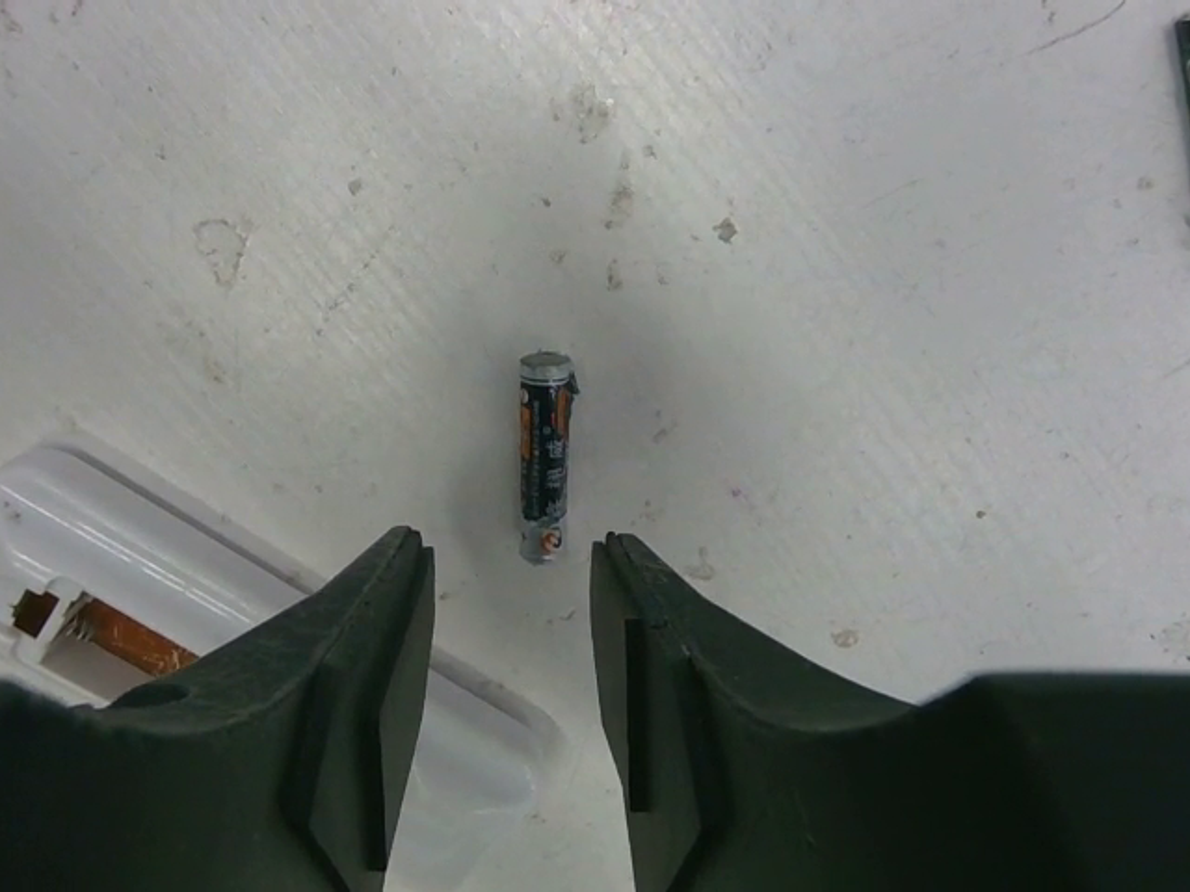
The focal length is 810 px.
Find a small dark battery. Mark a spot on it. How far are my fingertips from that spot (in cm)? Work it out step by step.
Where the fingertips would meet: pixel (509, 543), depth ≈ 14.9 cm
Small dark battery: pixel (551, 389), depth ≈ 15.3 cm
Ahead = object depth - fingertip depth = 15.3 - 14.9 = 0.4 cm
Right of the fingertips ≈ 0.8 cm
Down from the fingertips ≈ -2.9 cm
Straight-line distance = √(ahead² + right² + down²) = √(0.4² + 0.8² + (-2.9)²) = 3.0 cm
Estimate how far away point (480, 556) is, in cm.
17.5
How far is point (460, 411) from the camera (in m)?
0.16
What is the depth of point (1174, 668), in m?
0.18
